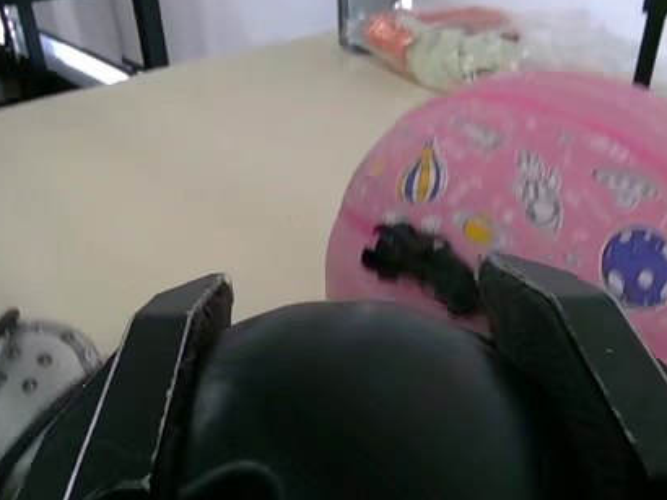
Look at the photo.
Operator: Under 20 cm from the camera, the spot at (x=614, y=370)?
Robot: Yes
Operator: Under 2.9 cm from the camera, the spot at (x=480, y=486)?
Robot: No
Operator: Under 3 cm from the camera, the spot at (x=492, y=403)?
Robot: No
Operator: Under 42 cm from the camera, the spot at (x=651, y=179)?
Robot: Yes
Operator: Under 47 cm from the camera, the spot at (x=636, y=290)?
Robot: Yes
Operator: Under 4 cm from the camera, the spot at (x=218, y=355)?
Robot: No
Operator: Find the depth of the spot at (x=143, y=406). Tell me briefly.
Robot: From the lens, the spot at (x=143, y=406) is about 6.5 cm away.
